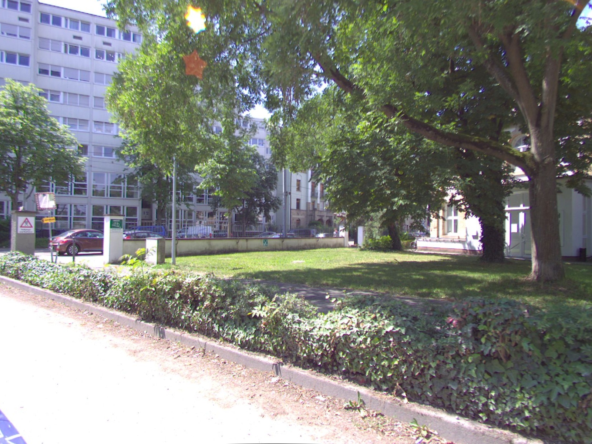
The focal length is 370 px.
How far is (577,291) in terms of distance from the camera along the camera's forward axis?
691 centimetres

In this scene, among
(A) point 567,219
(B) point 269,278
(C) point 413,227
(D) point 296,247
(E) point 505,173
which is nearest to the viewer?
(B) point 269,278

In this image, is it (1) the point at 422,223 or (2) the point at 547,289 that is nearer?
(2) the point at 547,289

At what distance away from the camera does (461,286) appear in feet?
25.8

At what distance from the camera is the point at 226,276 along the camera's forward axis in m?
10.0

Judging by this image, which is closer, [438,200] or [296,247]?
[438,200]

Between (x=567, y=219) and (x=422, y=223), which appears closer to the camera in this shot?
(x=422, y=223)

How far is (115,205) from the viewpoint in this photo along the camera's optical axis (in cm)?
4233

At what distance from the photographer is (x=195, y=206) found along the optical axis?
166ft

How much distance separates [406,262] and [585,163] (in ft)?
20.7

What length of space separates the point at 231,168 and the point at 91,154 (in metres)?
26.8

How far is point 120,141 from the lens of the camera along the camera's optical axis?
1681 inches

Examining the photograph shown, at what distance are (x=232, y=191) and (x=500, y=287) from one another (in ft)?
64.7

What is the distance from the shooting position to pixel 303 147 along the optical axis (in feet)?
43.2

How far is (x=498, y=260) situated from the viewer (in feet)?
47.1

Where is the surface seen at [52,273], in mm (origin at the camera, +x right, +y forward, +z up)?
(-5591, 8204, -1149)

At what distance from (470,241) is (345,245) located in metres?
9.13

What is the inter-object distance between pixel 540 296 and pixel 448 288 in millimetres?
1592

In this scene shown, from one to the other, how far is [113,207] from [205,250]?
30220 mm

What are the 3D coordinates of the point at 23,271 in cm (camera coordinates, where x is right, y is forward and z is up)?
(-656, 854, -116)

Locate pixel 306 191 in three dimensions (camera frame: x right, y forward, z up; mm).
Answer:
(2008, 70211, 5577)

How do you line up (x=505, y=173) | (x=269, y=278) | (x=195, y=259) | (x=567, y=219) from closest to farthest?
(x=269, y=278) < (x=505, y=173) < (x=195, y=259) < (x=567, y=219)

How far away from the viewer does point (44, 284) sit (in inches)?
297
